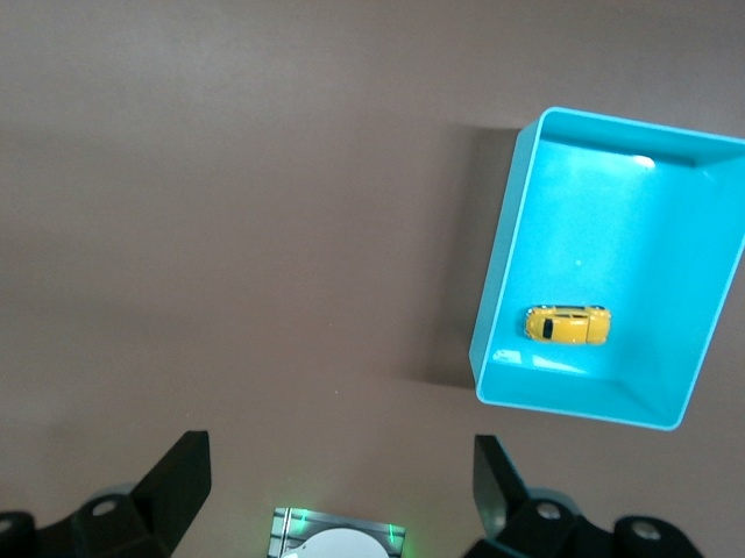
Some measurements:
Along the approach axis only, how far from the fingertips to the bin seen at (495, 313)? 30.1 centimetres
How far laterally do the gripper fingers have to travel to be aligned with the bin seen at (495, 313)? right 13.7 centimetres
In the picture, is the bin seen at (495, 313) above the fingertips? yes
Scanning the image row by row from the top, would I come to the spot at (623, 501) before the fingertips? no
